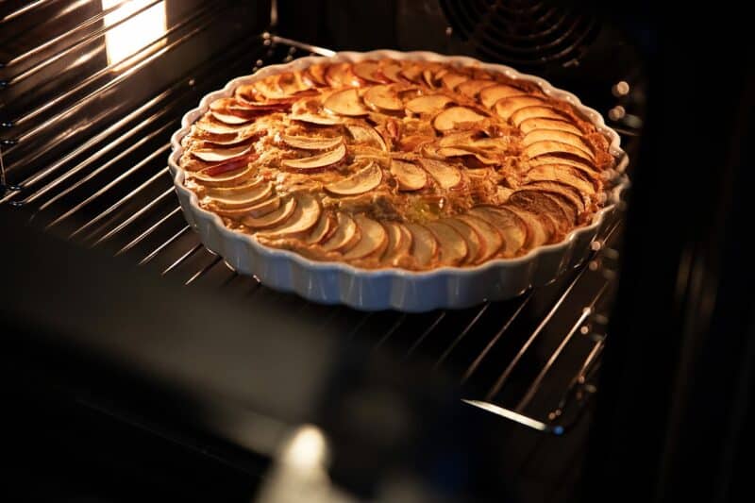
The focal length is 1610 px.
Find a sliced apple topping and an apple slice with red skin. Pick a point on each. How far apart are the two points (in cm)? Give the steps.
Sliced apple topping: pixel (241, 195), depth ~ 101.1 cm
Apple slice with red skin: pixel (316, 160), depth ~ 104.1 cm
Offset in the image plane ~ 5.2 cm
Depth offset = 104.1 - 101.1 = 3.0 cm
Distance = sqrt(offset in the image plane**2 + depth offset**2) = sqrt(5.2**2 + 3.0**2) = 6.0 cm
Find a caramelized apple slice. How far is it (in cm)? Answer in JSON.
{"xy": [558, 138], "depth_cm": 107.0}
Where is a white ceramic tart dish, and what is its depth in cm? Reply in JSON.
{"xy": [395, 179], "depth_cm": 102.8}
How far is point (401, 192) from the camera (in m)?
1.017
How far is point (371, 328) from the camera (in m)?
0.972
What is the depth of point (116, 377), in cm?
93.7
